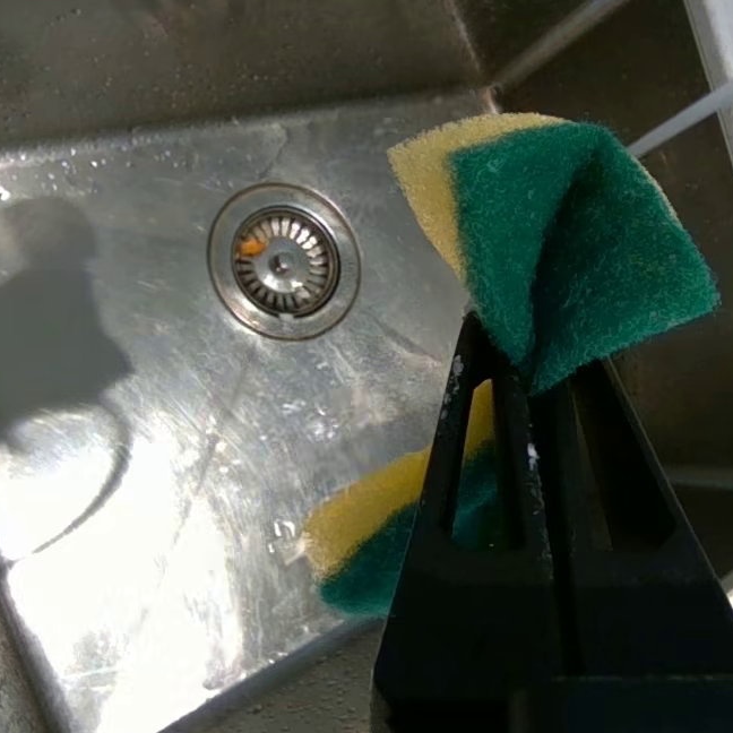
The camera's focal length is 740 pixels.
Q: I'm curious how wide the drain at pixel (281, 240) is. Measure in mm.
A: 113 mm.
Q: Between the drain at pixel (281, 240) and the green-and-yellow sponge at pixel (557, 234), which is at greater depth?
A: The drain.
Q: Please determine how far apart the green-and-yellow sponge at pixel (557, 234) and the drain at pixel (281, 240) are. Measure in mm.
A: 469 mm.
